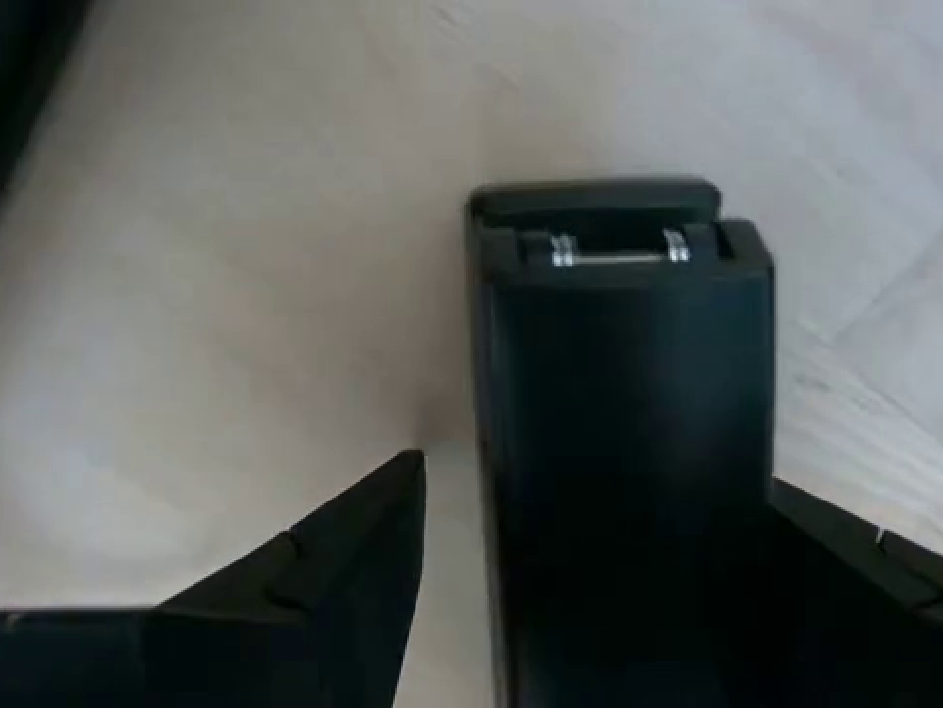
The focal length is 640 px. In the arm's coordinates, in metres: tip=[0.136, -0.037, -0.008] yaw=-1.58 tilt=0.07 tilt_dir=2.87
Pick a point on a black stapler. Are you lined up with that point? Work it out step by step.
Black stapler: at (698, 590)
Going straight down, the gripper lands at: (555, 472)
Error right in the image ≈ 0.016 m
Error up in the image ≈ 0.003 m
Image right, in the arm's axes = (cos(yaw), sin(yaw)) = (cos(-1.58), sin(-1.58)) = (-0.009, -1.000)
Image up, in the arm's axes = (-sin(yaw), cos(yaw)) = (1.000, -0.009)
Move = error right * image right + error up * image up = 0.016 * (-0.009, -1.000) + 0.003 * (1.000, -0.009) = (0.003, -0.016) m
Target = tip + move = (0.136, -0.037) + (0.003, -0.016) = (0.139, -0.053) m
Length of the move = sqrt(0.003^2 + (-0.016)^2) = 0.016 m
Lined up (within 0.02 m)? 0.016 < 0.02, so yes
